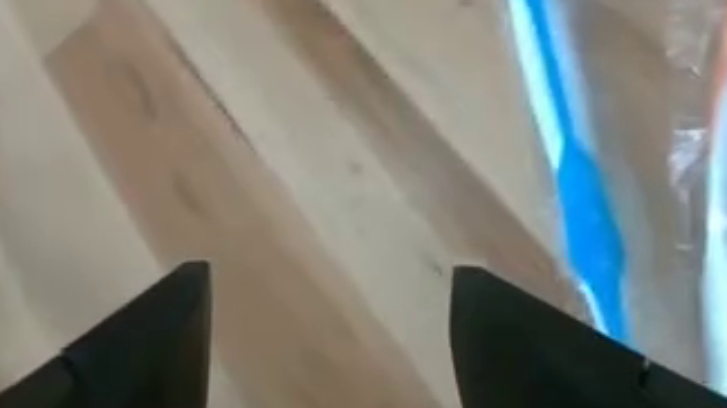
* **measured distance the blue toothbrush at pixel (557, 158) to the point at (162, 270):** 4.6in
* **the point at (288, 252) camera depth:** 8.2in
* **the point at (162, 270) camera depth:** 8.5in
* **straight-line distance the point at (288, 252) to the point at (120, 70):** 3.6in
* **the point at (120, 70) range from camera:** 9.5in
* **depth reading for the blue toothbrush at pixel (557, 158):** 7.7in
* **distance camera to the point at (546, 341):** 3.3in
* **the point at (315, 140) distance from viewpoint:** 8.5in
